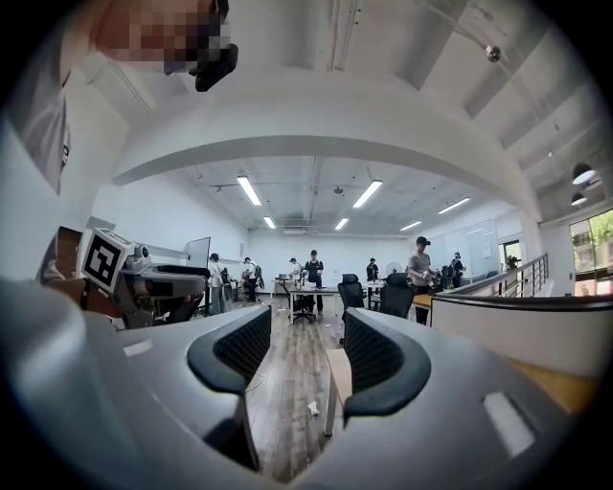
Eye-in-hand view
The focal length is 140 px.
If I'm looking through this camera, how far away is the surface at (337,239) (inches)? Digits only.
234.8
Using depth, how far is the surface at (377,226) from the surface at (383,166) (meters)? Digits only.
3.381
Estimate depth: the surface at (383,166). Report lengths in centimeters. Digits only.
317.2
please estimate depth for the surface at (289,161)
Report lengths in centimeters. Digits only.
293.3
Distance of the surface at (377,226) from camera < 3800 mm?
no
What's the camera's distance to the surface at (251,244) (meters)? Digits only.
5.990
